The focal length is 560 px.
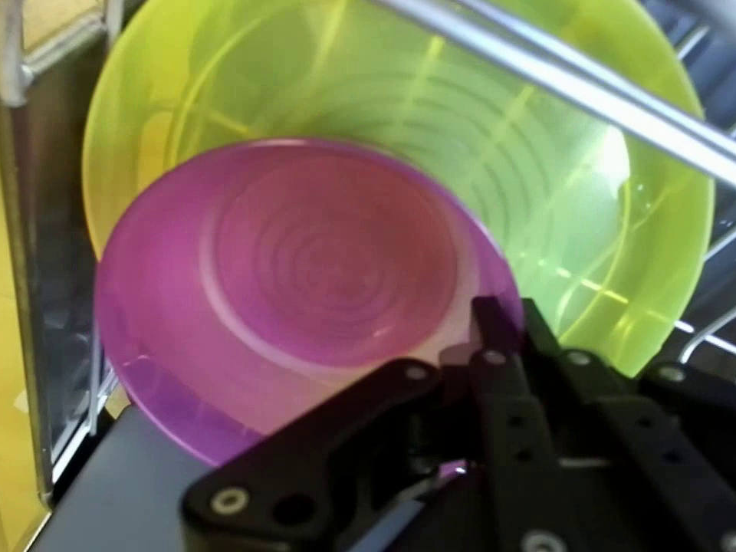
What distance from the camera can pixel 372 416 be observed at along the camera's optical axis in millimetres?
105

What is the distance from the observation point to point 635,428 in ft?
0.305

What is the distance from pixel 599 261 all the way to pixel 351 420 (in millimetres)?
121

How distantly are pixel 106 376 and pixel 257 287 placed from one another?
0.514 ft

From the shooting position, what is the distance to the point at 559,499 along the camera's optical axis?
75 millimetres

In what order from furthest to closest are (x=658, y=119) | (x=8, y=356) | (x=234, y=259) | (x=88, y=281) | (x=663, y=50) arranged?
(x=8, y=356)
(x=88, y=281)
(x=234, y=259)
(x=663, y=50)
(x=658, y=119)

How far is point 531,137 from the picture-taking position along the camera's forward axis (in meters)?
0.173

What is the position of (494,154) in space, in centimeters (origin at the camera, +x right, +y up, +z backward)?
(4.1, 3.9, -18.0)

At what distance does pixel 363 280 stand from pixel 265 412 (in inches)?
2.33

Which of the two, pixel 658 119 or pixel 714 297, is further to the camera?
pixel 714 297

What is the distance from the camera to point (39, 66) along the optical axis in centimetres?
12.5

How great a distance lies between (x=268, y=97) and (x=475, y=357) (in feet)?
0.319

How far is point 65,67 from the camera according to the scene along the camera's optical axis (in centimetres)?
13.5

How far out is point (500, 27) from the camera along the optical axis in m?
0.096

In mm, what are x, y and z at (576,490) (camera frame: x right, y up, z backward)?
(33, -34, -87)

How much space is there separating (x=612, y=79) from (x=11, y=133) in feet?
0.413

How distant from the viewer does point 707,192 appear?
0.153 m

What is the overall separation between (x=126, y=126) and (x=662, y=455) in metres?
0.149

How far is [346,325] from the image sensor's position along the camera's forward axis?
0.199 meters

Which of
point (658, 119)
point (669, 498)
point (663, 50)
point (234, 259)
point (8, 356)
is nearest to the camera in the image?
point (669, 498)

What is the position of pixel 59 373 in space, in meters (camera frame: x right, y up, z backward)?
(-0.120, -0.038, -0.227)

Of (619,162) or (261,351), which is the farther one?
(261,351)

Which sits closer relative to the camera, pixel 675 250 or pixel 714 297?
pixel 675 250
